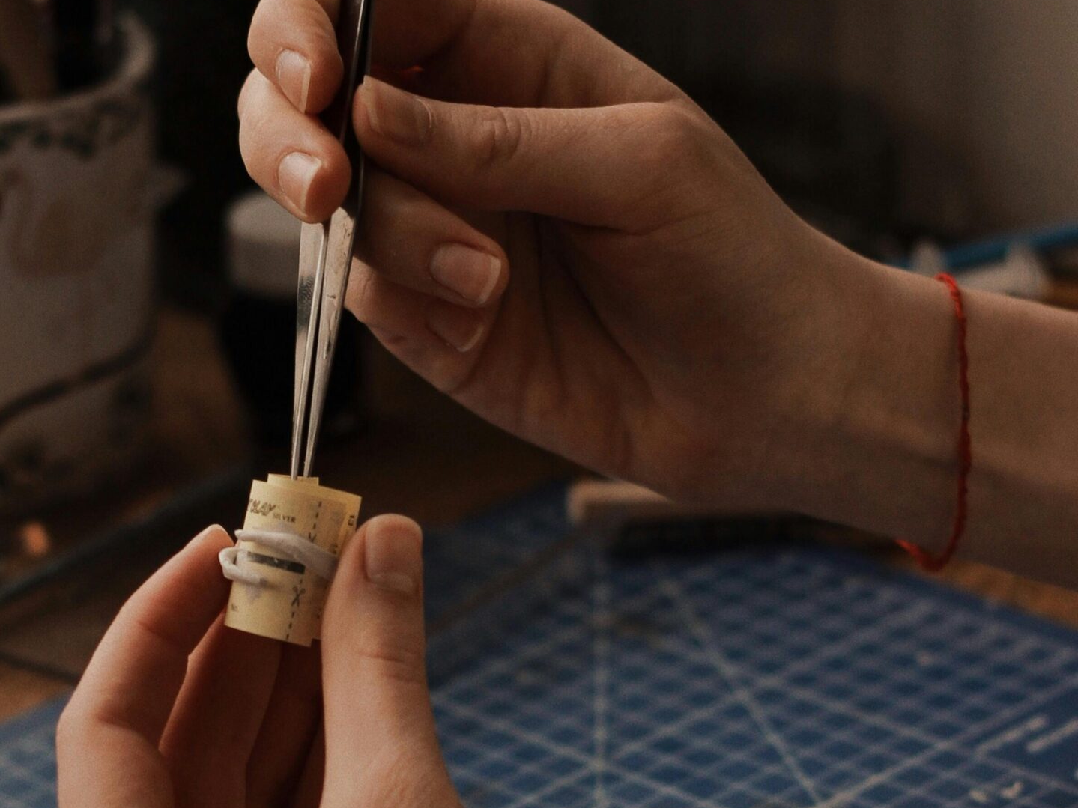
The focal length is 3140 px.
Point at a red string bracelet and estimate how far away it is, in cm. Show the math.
Location: (963, 444)
Endpoints: (945, 566), (952, 278)
Size in pixels = √((952 − 945)² + (566 − 278)²) = 288 px
True size ≈ 6.0 cm
Depth = focal length × true size ÷ size in pixels = 3140 × 6.0 ÷ 288 = 65.4 cm
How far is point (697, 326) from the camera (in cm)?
62.1
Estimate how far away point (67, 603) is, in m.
0.715
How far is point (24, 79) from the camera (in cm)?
72.5
